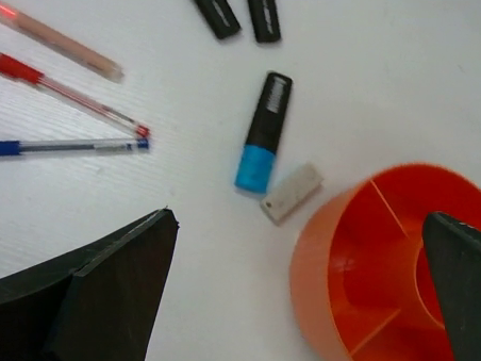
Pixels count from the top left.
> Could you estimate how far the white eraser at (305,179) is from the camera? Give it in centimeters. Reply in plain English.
Seen from the camera, the white eraser at (305,179) lies at a depth of 34.0 cm.
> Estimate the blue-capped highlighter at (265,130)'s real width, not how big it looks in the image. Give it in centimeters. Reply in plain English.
The blue-capped highlighter at (265,130) is approximately 2.5 cm in width.
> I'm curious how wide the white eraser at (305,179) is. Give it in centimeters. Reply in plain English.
Measured across, the white eraser at (305,179) comes to 2.2 cm.
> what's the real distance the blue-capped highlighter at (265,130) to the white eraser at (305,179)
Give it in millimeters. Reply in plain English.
The direct distance between the blue-capped highlighter at (265,130) and the white eraser at (305,179) works out to 51 mm.
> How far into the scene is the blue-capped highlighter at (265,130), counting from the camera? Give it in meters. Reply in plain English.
The blue-capped highlighter at (265,130) has a depth from the camera of 0.335 m.
